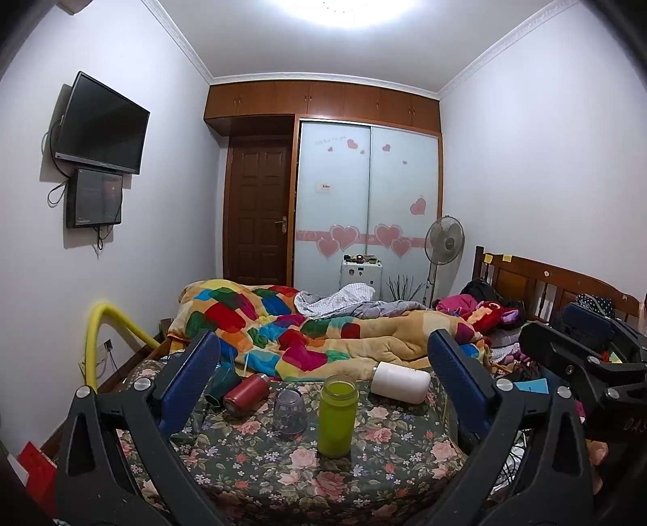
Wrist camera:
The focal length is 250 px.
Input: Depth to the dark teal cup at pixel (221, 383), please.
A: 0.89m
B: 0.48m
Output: B
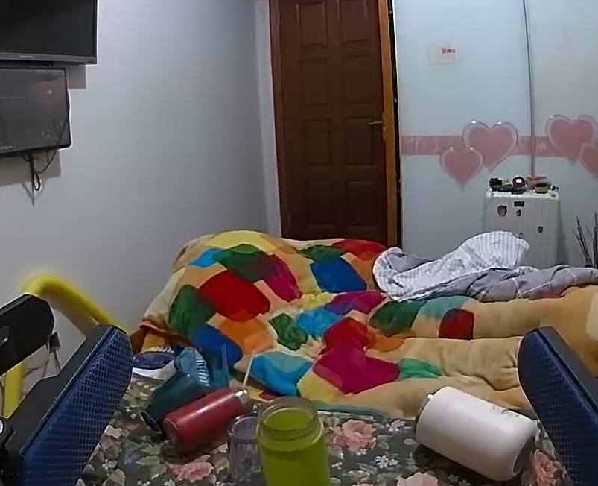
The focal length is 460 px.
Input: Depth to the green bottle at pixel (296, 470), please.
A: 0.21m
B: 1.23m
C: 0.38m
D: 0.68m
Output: C
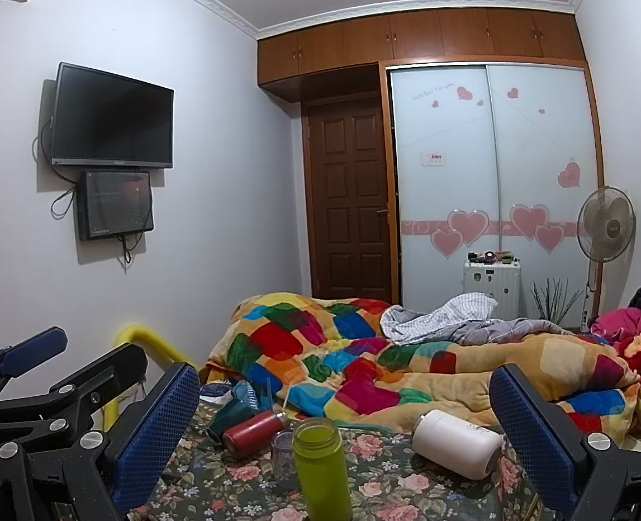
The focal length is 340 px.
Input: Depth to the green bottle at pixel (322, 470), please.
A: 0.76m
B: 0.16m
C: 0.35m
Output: C
